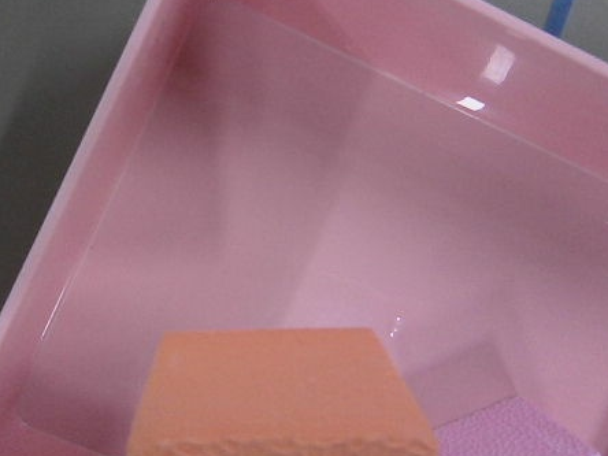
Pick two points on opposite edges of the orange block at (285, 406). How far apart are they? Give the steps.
Actual size ≈ 5.2 cm
Edges: (140, 406), (416, 406)
Apparent size = 416 - 140 = 276 px
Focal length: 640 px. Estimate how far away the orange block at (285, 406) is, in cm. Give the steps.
Distance = focal length · actual size / apparent size = 640 · 5.2 / 276 = 12.1 cm
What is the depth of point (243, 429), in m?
0.115
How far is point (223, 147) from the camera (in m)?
0.313
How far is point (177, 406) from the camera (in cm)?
12.3
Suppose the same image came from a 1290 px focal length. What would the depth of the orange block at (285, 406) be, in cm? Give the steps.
Distance = focal length · actual size / apparent size = 1290 · 5.2 / 276 = 24.3 cm
